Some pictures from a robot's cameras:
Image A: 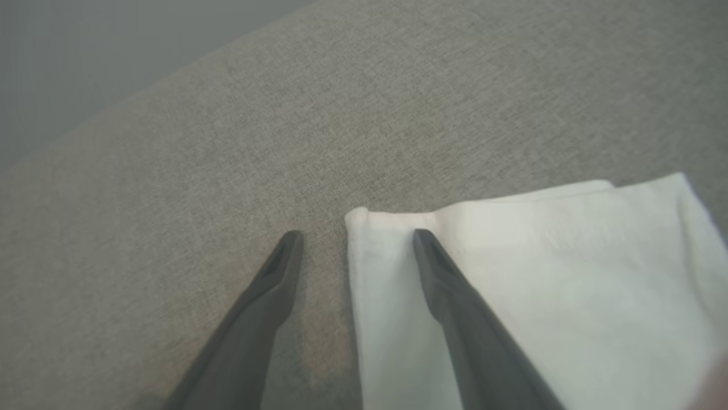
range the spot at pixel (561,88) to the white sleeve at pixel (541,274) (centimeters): 8.8
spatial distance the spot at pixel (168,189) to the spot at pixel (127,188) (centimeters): 2.2
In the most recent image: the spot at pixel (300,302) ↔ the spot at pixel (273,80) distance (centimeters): 10.9
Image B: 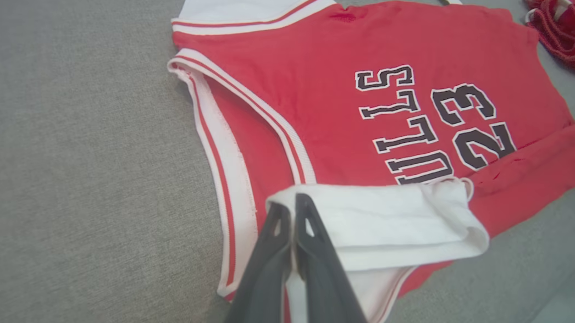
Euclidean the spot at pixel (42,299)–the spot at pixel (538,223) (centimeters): 37.6
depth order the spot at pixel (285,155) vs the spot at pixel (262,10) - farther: spot at pixel (262,10)
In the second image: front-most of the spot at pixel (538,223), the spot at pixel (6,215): spot at pixel (6,215)
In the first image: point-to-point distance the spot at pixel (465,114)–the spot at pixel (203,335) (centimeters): 13.7
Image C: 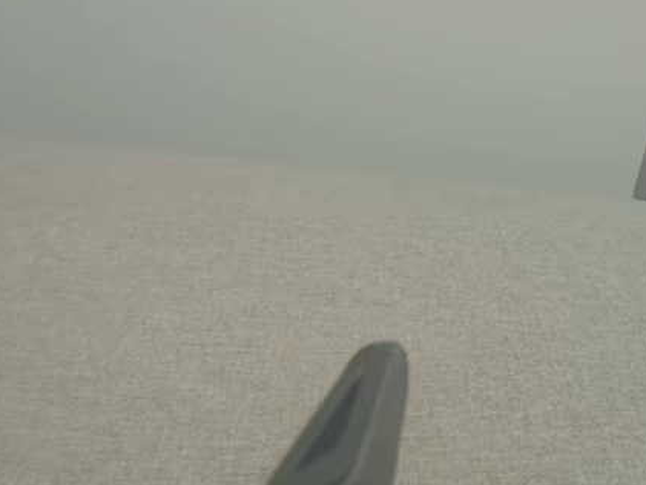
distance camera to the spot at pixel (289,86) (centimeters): 72.5
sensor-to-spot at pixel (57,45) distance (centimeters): 71.6
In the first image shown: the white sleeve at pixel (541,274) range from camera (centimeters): 9.3
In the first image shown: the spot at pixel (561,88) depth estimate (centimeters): 12.7
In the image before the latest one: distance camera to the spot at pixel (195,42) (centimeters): 22.1
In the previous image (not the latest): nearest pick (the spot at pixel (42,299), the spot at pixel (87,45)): spot at pixel (42,299)
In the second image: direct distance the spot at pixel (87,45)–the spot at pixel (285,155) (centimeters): 18.1
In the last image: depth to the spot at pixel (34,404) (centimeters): 28.1
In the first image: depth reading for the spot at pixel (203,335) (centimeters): 10.1
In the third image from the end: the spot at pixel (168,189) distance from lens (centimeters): 12.5
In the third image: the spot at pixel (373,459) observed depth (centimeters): 8.7
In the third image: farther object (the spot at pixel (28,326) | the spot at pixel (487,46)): spot at pixel (487,46)
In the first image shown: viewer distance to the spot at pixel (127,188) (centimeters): 12.8
